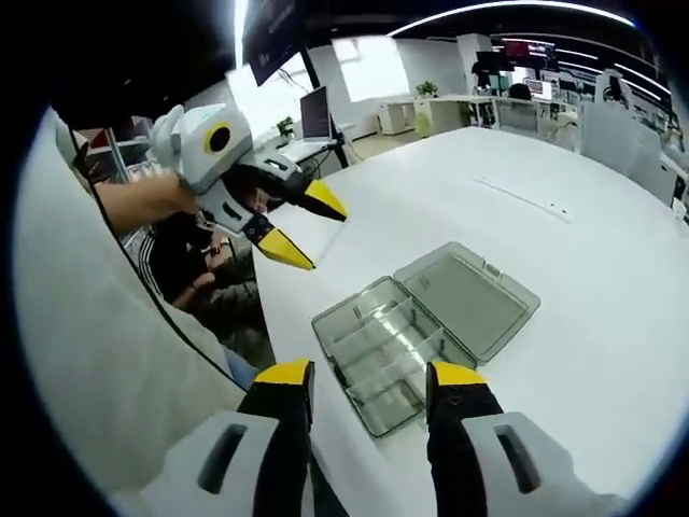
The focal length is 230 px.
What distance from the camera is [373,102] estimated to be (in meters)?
3.90

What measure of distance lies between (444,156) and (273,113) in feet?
12.79

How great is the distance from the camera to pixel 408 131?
4.12 metres

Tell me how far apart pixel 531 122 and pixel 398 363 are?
2.07 m

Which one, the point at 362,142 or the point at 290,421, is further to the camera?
the point at 362,142

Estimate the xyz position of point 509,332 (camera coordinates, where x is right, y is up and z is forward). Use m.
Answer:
(0.161, -0.076, 0.201)

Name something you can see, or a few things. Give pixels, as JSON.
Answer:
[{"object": "clear compartment box", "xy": [323, 321]}]

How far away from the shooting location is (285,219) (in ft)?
2.07

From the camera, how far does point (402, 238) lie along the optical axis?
414 mm

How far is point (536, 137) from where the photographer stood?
1239mm

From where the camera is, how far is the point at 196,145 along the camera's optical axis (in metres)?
0.13

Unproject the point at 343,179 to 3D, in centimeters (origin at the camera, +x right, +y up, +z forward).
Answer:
(-6.0, 28.2, 74.2)

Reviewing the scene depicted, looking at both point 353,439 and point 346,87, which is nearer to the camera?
point 353,439

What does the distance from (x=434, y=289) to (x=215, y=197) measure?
0.888 feet

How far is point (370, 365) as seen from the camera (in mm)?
251

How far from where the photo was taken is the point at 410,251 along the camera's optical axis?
1.250 feet

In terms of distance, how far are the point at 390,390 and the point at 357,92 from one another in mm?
4985

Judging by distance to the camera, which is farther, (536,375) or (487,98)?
(487,98)
